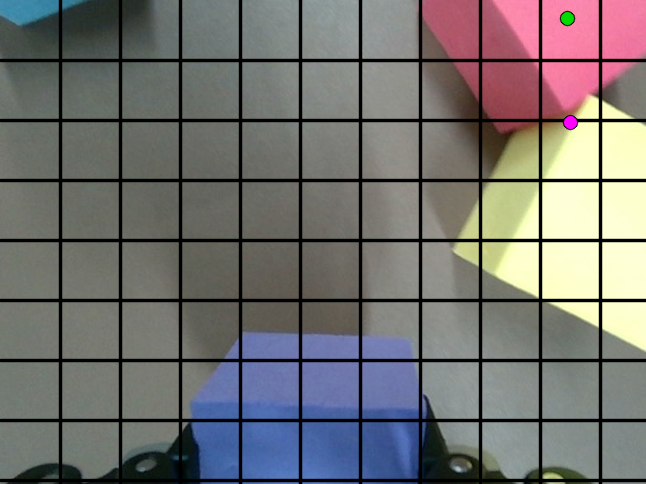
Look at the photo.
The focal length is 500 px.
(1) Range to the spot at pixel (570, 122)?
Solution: approximately 6.1 inches
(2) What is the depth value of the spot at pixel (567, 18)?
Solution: approximately 5.8 inches
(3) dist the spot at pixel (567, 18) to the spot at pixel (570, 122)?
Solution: approximately 1.2 inches
